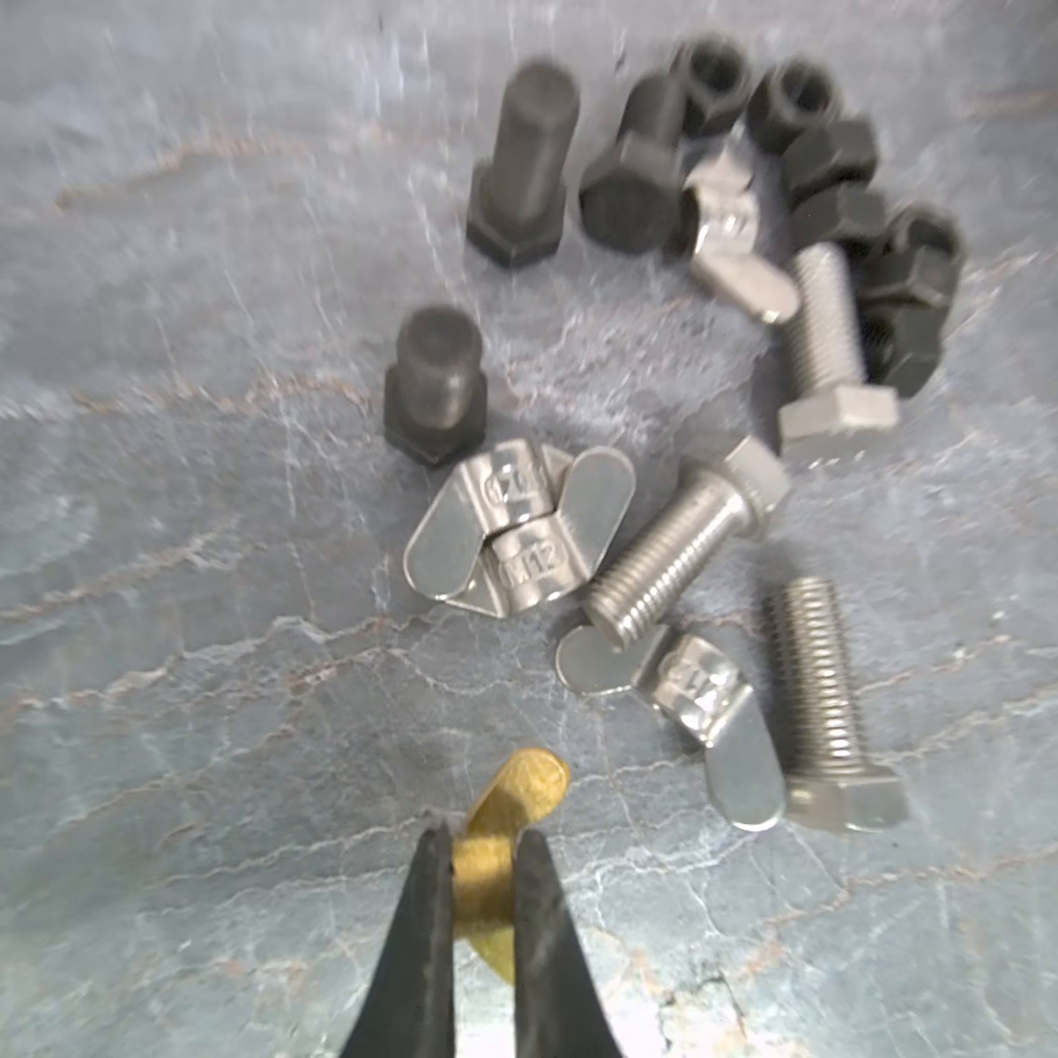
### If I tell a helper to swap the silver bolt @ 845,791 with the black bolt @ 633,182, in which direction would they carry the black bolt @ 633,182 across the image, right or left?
right

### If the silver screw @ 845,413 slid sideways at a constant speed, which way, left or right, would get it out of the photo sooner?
right

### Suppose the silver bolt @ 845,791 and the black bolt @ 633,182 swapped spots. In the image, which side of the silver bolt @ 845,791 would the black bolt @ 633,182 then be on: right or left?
right

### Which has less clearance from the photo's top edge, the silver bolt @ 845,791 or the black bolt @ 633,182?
the black bolt

